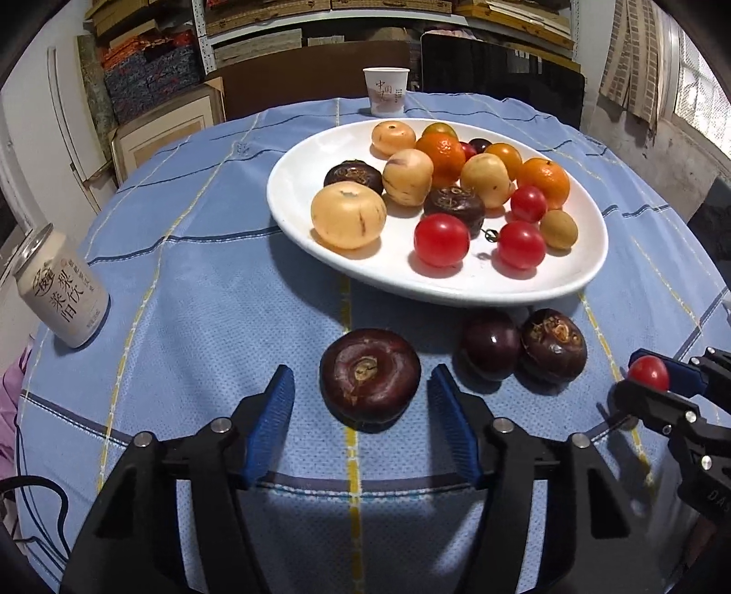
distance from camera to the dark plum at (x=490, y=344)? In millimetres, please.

110 mm

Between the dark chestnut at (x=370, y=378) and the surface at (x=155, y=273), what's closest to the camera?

the dark chestnut at (x=370, y=378)

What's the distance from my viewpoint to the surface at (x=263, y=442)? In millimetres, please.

76 mm

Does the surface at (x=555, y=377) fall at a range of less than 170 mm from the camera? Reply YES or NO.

YES

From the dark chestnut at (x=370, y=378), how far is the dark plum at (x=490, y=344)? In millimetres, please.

53 mm

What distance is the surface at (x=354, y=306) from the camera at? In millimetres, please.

151 mm

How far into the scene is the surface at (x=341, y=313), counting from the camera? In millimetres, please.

149 mm

